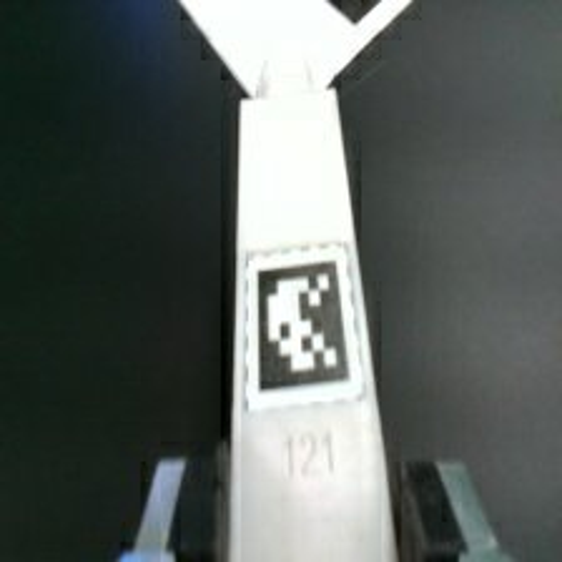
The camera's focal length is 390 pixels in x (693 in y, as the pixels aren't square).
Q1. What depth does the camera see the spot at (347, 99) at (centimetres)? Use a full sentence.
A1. From where the picture was taken, the spot at (347, 99) is about 17 cm away.

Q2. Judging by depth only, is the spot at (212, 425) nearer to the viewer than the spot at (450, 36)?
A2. yes

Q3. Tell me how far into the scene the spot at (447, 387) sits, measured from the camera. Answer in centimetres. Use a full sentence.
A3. Seen from the camera, the spot at (447, 387) lies at a depth of 11 cm.

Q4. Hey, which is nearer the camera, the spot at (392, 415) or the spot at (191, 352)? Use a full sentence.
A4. In the comparison between the spot at (392, 415) and the spot at (191, 352), the closer to the camera is the spot at (392, 415).

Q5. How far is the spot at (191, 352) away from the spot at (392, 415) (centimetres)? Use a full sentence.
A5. Between the spot at (191, 352) and the spot at (392, 415), the distance is 7 cm.

